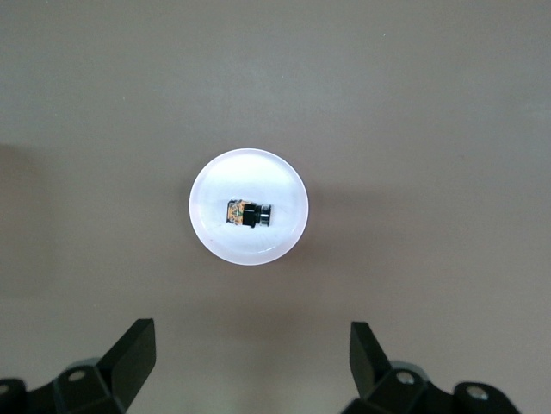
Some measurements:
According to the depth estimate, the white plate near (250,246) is 547 mm from the camera.
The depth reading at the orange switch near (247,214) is 506 mm.
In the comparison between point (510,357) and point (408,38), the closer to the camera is point (408,38).
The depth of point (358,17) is 481 mm.
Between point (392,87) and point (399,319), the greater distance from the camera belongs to point (399,319).
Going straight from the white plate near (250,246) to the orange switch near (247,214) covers 67 mm.
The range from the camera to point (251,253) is 547 mm.
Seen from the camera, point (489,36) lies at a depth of 488 mm.
